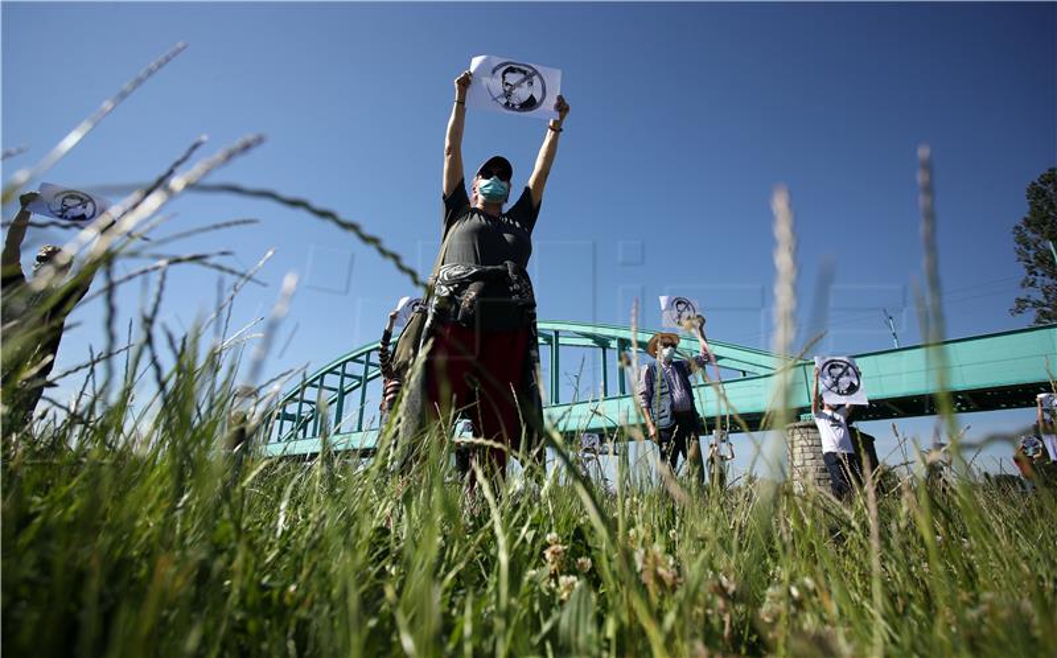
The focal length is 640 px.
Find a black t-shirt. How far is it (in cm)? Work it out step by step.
Location: (490, 247)
Edges: (464, 181), (505, 328)
Size in the image = sqrt((505 - 464)^2 + (328 - 181)^2) = 153 px
True size: about 70.3 cm
Distance = focal length * true size / size in the image = 640 * 70.3 / 153 = 294.1 cm
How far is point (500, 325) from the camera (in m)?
2.782
